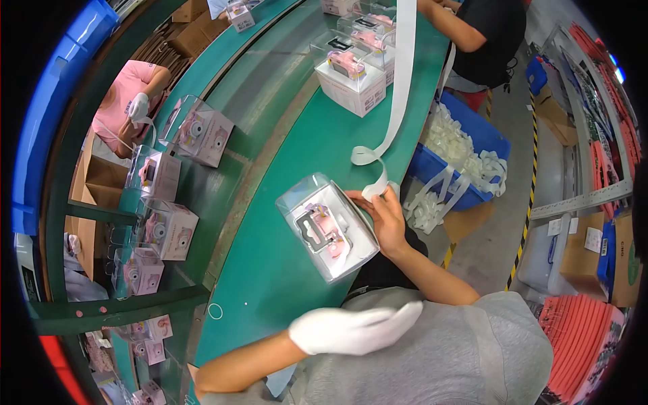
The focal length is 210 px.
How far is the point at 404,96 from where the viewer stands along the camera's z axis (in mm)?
337

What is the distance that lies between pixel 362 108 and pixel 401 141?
0.120 metres

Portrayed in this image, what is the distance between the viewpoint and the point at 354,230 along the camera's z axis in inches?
13.22

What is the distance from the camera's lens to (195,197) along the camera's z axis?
0.536 metres

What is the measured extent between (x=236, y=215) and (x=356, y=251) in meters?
0.326

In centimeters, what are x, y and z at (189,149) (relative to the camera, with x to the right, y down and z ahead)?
(-37.5, -16.1, 43.8)

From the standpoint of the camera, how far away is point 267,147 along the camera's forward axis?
1.668ft

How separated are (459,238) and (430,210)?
26.0 centimetres

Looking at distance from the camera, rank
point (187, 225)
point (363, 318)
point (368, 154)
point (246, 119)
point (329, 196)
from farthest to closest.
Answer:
point (246, 119) → point (187, 225) → point (368, 154) → point (329, 196) → point (363, 318)

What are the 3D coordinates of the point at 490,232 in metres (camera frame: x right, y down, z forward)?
(0.960, 0.130, 0.978)

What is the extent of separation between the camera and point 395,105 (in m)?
0.364

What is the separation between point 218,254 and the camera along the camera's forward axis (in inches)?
19.09

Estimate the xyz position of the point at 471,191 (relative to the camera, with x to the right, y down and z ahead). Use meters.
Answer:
(0.635, -0.087, 0.791)

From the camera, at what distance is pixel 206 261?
50.4 centimetres

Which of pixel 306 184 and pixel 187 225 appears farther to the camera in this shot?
pixel 187 225

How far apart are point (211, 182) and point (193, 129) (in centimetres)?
16.6

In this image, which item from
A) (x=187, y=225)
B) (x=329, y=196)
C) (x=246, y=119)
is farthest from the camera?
(x=246, y=119)

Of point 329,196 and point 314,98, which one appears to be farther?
point 314,98

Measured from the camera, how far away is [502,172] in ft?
2.480

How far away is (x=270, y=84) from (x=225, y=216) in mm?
456

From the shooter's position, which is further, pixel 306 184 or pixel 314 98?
pixel 314 98

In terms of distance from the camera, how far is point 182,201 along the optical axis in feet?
1.823

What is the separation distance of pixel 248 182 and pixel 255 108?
0.279 m
